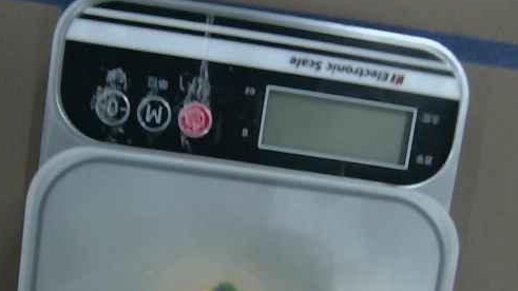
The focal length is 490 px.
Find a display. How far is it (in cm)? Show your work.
Location: (306, 122)
Edges: (263, 116), (410, 138)
Span in pixels = √((410 − 263)² + (138 − 116)²) = 149 px
Physical span ≈ 5.2 cm
Distance from the camera = focal length × physical span ÷ span in pixels = 490 × 5.2 ÷ 149 = 17.1 cm
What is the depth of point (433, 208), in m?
0.162
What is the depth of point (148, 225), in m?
0.160
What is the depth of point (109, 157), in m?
0.159
